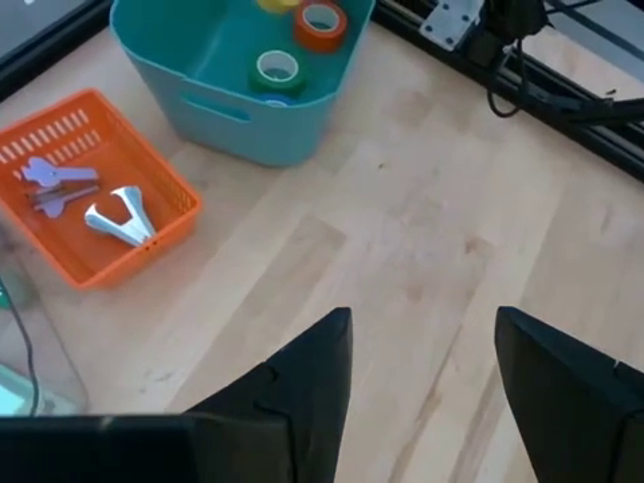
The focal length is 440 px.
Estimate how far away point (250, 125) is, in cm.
38.0
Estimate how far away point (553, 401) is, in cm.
7.7
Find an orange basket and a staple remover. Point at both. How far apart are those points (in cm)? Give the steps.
Orange basket: pixel (30, 140), depth ≈ 36.3 cm
Staple remover: pixel (134, 230), depth ≈ 37.4 cm
Offset in the image plane ≈ 11.3 cm
Depth offset = 37.4 - 36.3 = 1.1 cm
Straight-line distance = √(offset in the image plane² + depth offset²) = √(11.3² + 1.1²) = 11.4 cm
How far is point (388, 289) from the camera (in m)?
0.43
